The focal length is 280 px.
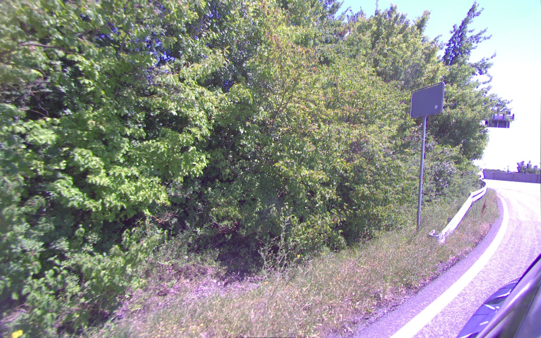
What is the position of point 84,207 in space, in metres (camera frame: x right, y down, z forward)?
(-2.04, 0.45, 3.14)

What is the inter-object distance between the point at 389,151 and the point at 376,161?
0.96m

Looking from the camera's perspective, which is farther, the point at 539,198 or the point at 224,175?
the point at 539,198

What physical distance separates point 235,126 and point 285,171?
65.4 inches

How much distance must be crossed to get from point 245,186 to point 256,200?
300 mm

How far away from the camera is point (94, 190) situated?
11.3 ft

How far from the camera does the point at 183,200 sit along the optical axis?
575 centimetres

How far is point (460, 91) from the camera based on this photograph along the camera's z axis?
42.8 ft

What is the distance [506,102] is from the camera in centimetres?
1416

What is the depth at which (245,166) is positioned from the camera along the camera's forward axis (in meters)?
5.35

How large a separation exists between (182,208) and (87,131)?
8.44ft

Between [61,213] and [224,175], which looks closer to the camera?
[61,213]

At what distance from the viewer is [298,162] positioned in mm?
4648

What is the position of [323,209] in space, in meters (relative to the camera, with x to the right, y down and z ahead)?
(1.53, 1.14, 7.49)

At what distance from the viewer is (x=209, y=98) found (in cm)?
450

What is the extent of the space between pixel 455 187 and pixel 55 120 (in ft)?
40.8

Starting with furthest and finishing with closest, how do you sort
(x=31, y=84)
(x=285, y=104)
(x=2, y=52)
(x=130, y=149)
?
(x=285, y=104)
(x=31, y=84)
(x=130, y=149)
(x=2, y=52)

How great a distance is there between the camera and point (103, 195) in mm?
3272

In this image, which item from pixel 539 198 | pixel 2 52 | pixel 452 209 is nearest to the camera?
pixel 2 52

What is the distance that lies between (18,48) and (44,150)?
1.39 metres

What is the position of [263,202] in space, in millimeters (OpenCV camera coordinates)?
(-56, 653, 5129)

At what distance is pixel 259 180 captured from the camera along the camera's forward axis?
5.10 metres

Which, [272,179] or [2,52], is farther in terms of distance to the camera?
[272,179]
